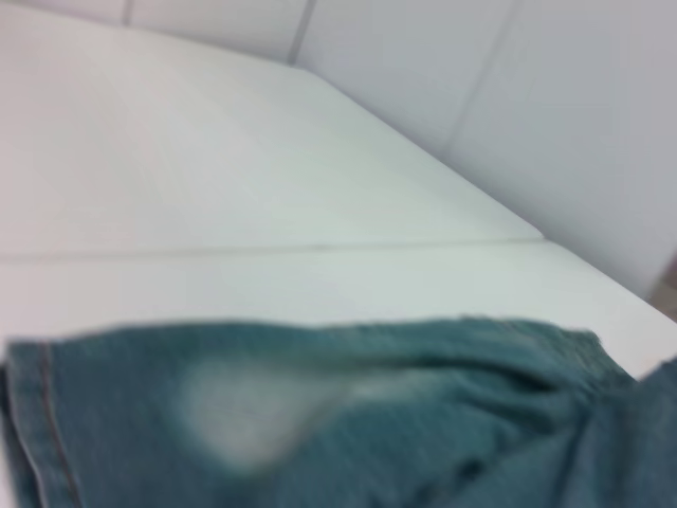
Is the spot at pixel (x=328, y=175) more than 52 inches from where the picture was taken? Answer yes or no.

No

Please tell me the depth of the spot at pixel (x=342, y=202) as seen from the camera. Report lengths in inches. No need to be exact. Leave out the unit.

28

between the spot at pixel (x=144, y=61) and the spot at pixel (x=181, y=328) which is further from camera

spot at pixel (x=144, y=61)

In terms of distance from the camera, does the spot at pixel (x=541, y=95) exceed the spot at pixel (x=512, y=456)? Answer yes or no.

Yes

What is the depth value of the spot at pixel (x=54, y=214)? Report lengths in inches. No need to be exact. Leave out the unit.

18

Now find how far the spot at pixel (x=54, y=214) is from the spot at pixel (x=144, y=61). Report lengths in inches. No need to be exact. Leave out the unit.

19

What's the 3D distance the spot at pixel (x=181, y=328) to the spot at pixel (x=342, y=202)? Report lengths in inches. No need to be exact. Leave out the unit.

15

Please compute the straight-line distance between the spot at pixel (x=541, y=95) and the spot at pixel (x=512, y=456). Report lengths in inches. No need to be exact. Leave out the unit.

29

